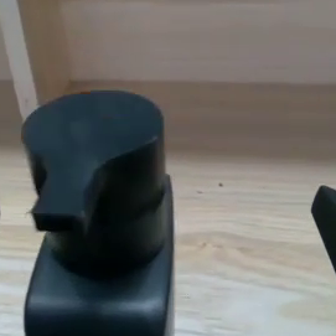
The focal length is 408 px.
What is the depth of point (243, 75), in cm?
38.2
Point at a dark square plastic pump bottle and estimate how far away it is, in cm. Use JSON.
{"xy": [99, 330], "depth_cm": 9.5}
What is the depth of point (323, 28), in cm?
34.1
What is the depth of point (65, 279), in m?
0.102
